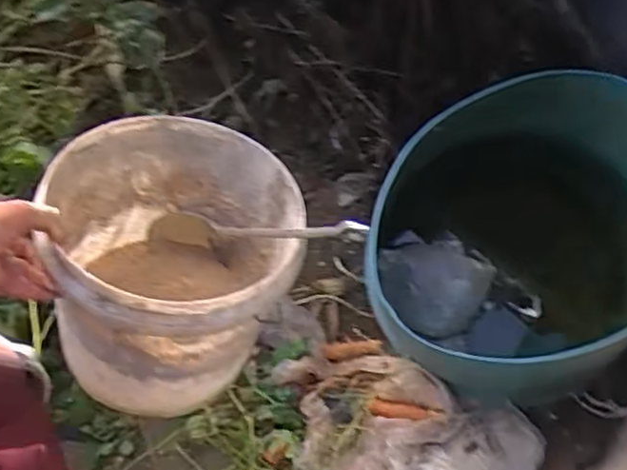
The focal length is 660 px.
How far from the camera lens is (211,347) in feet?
2.213

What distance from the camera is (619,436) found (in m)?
1.205

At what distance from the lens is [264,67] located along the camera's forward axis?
59.48 inches

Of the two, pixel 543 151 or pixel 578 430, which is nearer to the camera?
pixel 578 430

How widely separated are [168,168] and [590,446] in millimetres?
942

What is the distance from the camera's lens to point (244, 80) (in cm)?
155.8

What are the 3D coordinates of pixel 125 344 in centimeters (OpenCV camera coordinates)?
(-18.1, 10.5, 64.1)

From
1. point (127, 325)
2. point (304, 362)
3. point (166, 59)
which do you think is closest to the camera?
point (127, 325)

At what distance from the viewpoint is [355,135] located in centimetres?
149.3

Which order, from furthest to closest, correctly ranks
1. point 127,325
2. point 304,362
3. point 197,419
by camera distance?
point 304,362
point 197,419
point 127,325

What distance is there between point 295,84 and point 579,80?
600 mm

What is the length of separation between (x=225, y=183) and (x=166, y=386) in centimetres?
25.0

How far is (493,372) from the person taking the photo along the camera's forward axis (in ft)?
4.369

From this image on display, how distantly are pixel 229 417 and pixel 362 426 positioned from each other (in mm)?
254

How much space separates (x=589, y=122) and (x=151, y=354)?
41.49 inches

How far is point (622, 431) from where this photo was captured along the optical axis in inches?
47.58

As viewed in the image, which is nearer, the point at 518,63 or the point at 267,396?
the point at 267,396

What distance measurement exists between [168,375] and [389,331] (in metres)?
0.749

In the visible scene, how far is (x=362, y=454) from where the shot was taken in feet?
4.070

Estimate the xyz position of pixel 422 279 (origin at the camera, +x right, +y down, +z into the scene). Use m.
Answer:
(0.207, 0.084, 1.251)

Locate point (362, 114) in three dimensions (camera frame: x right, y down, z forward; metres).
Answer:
(0.107, -0.265, 1.456)

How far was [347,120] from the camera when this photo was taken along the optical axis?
4.857 feet
